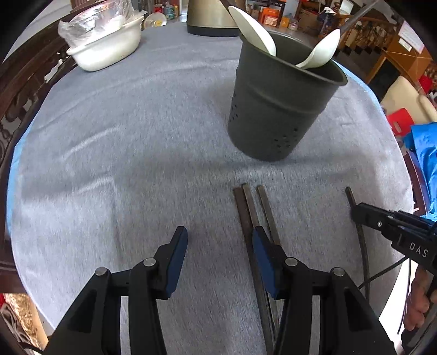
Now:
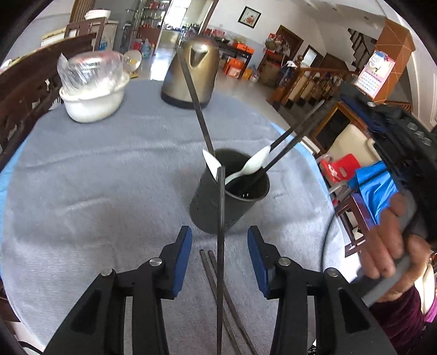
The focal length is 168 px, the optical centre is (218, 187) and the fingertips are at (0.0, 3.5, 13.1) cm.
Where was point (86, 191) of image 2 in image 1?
[93, 126]
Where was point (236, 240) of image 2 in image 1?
[299, 171]
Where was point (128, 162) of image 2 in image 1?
[146, 86]
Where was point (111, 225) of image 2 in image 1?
[114, 157]
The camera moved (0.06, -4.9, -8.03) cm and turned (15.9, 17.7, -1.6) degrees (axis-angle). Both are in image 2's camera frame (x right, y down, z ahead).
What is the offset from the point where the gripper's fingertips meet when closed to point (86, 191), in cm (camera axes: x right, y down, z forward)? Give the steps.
Same point in image 1: (93, 126)
Lens distortion: large, but it has little effect on this depth
Corrected for the turn = (93, 126) rotated by (-15.9, -17.7, 1.6) degrees = (3, 158)
Parallax in x = 3 - 86 = -83 px
Pixels from centre = 3 - 218 = -215 px
Depth = (focal length * move right - pixels from centre * move ahead) / parallax = (168 * 0.06 - (-215) * (-8.03)) / (-83) = (10.08 - 1726.45) / (-83) = -1716.37 / (-83) = 20.7 cm
Right of the camera ~ -20.9 cm
Down from the camera ~ 0.6 cm
From the fingertips = (right, down, depth) - fingertips = (-20.9, 0.6, 20.7) - (0.0, 3.5, 13.1) = (-20.9, -2.9, 7.6) cm
If I closed now, would that point be between the fingertips? no
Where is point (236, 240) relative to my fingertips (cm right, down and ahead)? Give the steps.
Same point in image 1: (299, 171)
Lens distortion: too large to triangulate
Estimated depth ~ 24.9 cm
Right of the camera ~ 2.9 cm
Down from the camera ~ 8.1 cm
From the fingertips = (right, down, depth) - fingertips = (2.9, 8.1, 24.9) - (0.0, 3.5, 13.1) = (2.9, 4.6, 11.8) cm
If I closed now, would that point be between the fingertips? no
